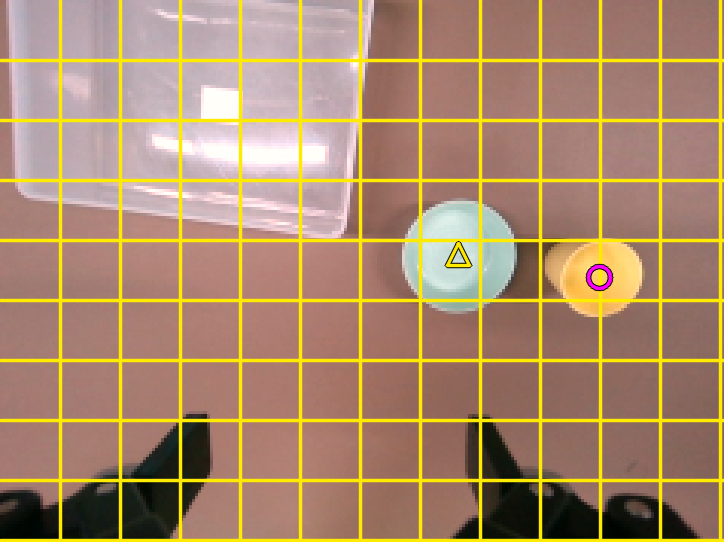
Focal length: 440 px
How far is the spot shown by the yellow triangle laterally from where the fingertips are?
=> About 0.117 m right.
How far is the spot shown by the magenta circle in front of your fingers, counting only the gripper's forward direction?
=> About 0.309 m along the axis.
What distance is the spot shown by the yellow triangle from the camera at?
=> Approximately 0.507 m.
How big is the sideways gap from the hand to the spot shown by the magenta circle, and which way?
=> 0.261 m right, more or less.
